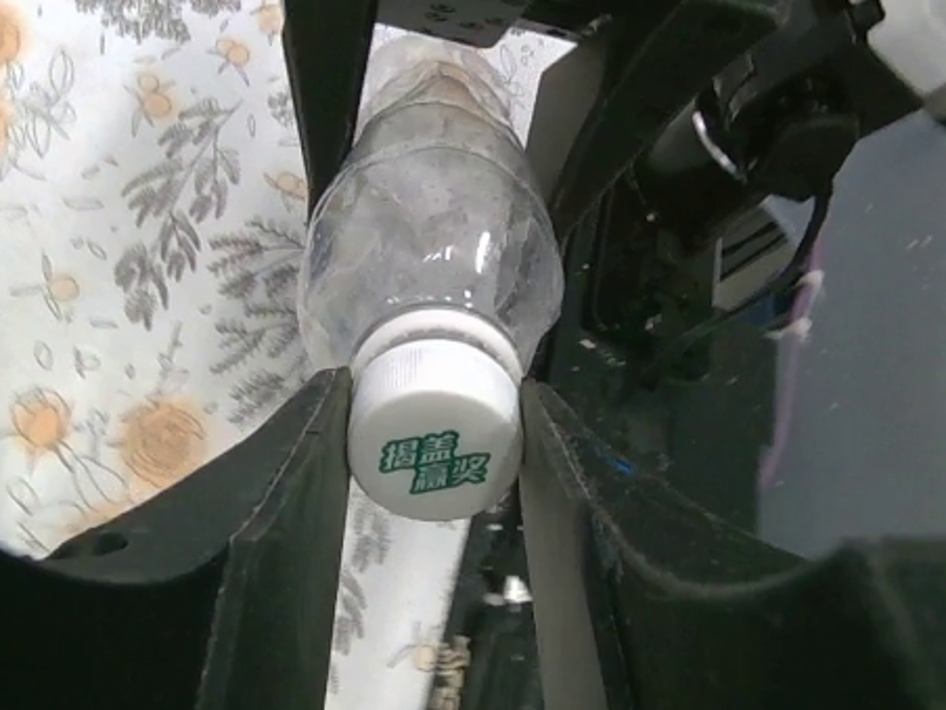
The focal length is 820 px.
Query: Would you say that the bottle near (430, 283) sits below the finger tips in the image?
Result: No
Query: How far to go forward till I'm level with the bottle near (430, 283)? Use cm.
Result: About 1.7cm
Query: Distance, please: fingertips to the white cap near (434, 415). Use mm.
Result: About 20mm
